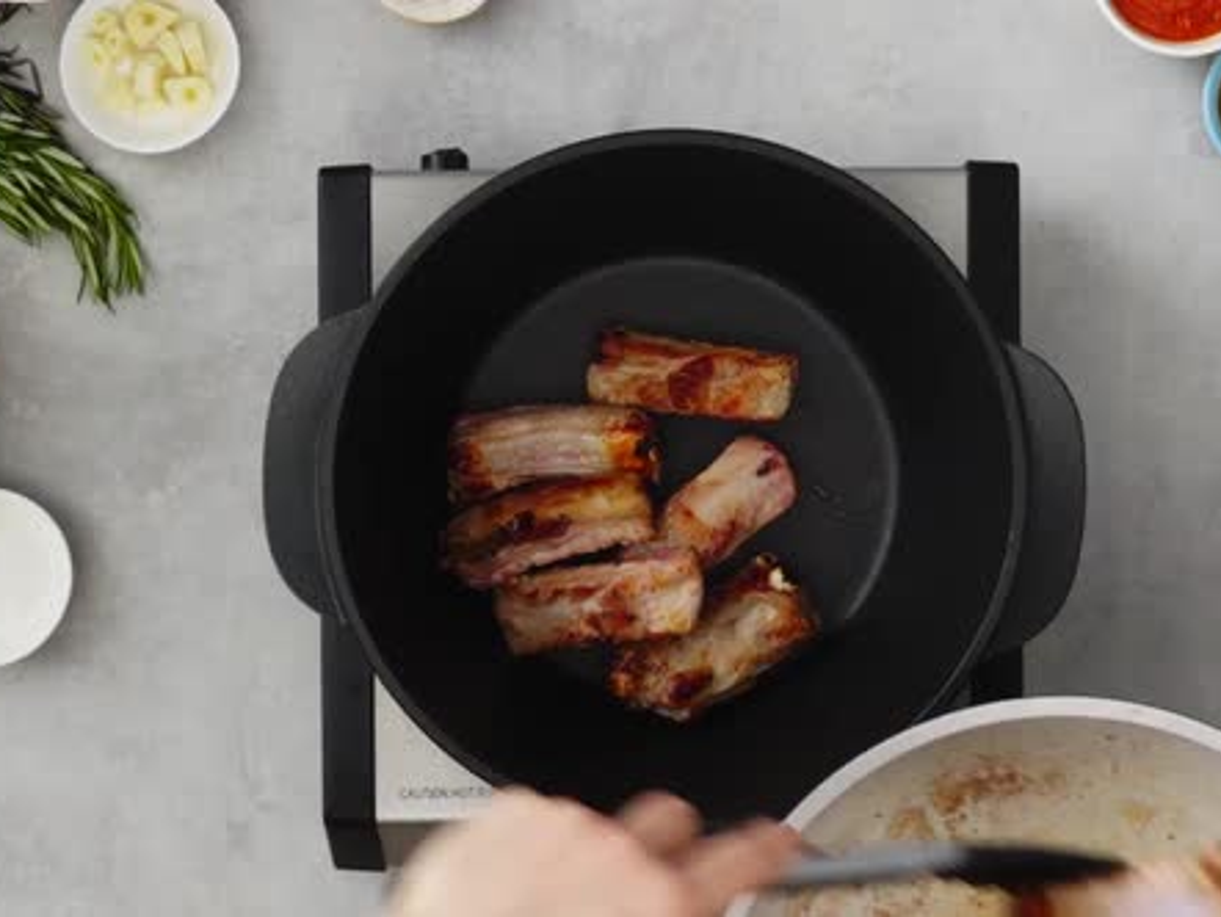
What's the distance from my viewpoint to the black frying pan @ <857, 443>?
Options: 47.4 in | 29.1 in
47.4 in

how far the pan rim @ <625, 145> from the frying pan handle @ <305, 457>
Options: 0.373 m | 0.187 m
0.187 m

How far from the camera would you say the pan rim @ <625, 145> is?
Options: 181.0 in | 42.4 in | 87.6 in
42.4 in

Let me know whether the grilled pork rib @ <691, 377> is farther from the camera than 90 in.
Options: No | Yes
No

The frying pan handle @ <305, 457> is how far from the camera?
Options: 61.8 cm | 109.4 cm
109.4 cm

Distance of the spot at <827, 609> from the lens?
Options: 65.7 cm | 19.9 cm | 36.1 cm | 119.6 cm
119.6 cm

